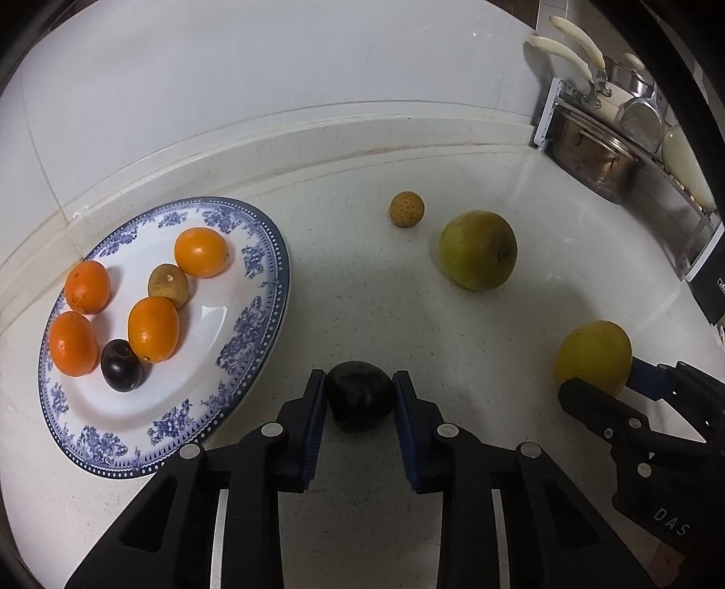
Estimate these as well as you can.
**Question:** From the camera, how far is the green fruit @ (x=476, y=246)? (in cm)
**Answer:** 13.5 centimeters

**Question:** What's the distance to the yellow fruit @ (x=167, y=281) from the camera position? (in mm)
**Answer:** 128 millimeters

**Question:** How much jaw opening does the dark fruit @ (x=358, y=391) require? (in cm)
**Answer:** 2.6 centimeters

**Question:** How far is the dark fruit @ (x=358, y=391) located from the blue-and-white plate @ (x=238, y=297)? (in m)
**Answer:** 0.088 meters

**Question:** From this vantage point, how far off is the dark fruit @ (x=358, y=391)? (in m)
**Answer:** 0.100 meters

